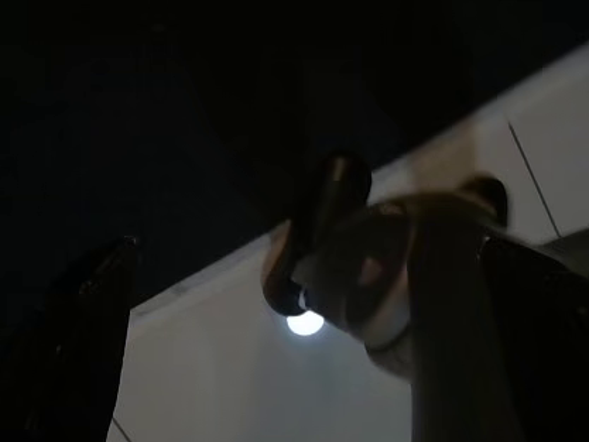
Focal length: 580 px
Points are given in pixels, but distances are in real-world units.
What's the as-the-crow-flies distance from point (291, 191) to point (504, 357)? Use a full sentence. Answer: Measured in 3D, the distance from point (291, 191) to point (504, 357) is 54 centimetres.
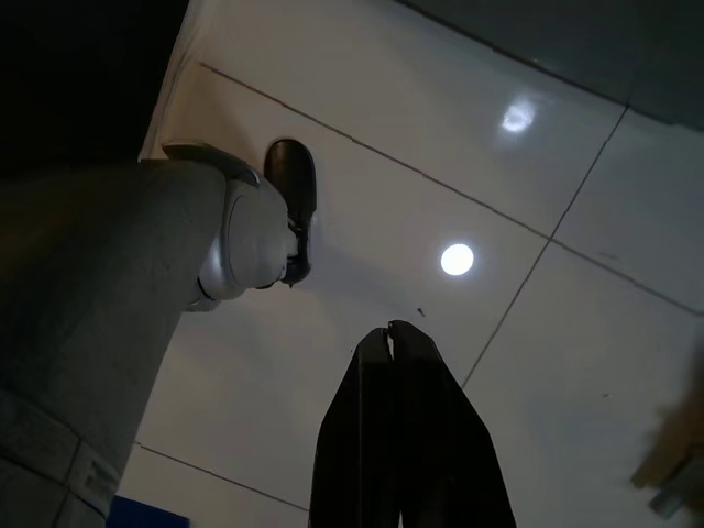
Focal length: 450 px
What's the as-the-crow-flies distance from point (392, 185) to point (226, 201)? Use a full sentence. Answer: Measured in 3D, the distance from point (392, 185) to point (226, 201) is 39 centimetres.
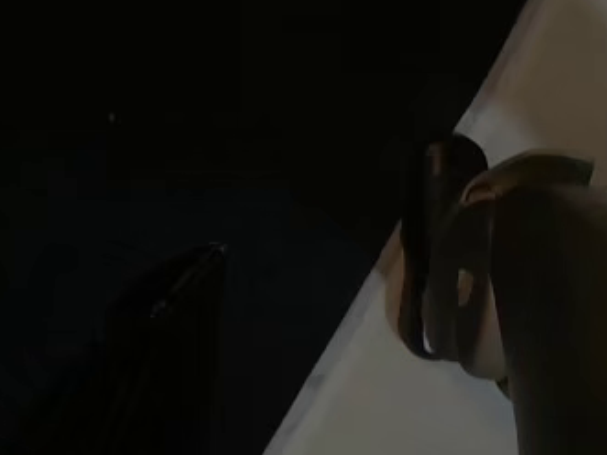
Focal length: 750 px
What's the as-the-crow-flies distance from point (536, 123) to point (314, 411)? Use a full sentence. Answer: Measured in 3D, the distance from point (536, 123) to point (314, 411) is 32 centimetres.
